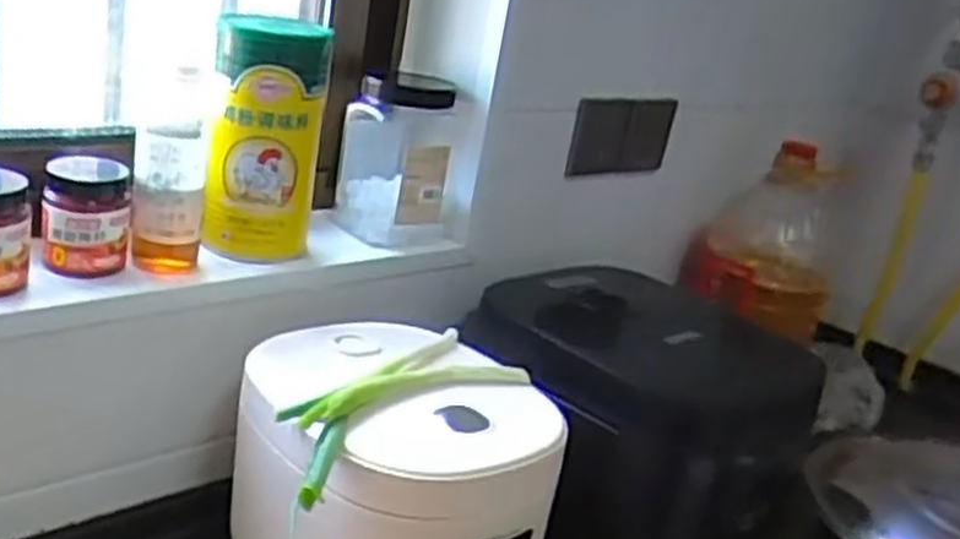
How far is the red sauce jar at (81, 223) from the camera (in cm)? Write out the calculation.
Endpoints: (86, 155), (86, 278)
True size ~ 10.0 cm
Apparent size = 278 - 155 = 123 px
Focal length ~ 960 px
Depth = focal length * true size / apparent size = 960 * 10.0 / 123 = 78.0 cm
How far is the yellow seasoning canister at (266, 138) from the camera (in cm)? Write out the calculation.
Endpoints: (277, 16), (256, 262)
True size ~ 21.8 cm
Apparent size = sqrt((277 - 256)**2 + (262 - 16)**2) = 247 px
Depth = focal length * true size / apparent size = 960 * 21.8 / 247 = 84.7 cm
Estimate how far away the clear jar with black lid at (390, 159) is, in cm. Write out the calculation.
Endpoints: (411, 72), (383, 246)
True size ~ 17.7 cm
Apparent size = sqrt((411 - 383)**2 + (246 - 72)**2) = 176 px
Depth = focal length * true size / apparent size = 960 * 17.7 / 176 = 96.5 cm
